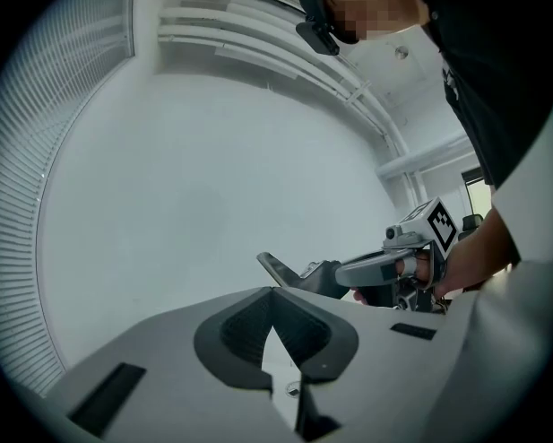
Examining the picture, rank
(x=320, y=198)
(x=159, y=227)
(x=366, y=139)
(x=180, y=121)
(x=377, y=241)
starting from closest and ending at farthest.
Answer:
(x=159, y=227) < (x=180, y=121) < (x=320, y=198) < (x=377, y=241) < (x=366, y=139)

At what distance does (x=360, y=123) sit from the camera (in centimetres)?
196.1

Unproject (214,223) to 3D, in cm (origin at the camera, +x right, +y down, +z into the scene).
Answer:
(-31.6, 1.2, 65.4)

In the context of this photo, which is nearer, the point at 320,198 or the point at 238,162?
the point at 238,162

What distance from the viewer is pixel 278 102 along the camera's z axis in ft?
3.463

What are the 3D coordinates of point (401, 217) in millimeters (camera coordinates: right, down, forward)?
(2152, -67, 1834)

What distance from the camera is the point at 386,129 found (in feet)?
5.377

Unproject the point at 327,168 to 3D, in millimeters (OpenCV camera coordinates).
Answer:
(472, -494, 1158)

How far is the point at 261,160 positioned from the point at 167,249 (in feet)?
2.452

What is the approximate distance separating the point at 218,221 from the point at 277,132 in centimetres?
83.7

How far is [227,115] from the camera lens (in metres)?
0.790

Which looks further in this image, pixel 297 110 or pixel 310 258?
pixel 297 110

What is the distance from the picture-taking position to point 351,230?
3.796 ft

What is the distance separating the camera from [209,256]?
2.017 feet

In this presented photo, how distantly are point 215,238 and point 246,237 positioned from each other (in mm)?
160

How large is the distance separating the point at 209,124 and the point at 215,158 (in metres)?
0.284

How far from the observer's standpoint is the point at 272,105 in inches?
39.72

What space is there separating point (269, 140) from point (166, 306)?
47.05 inches

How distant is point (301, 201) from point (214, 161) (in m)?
0.618

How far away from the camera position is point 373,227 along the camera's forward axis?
1.375m

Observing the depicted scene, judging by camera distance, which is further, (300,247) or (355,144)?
(355,144)

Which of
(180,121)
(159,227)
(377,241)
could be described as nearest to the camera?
(159,227)

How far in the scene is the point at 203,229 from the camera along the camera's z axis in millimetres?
623
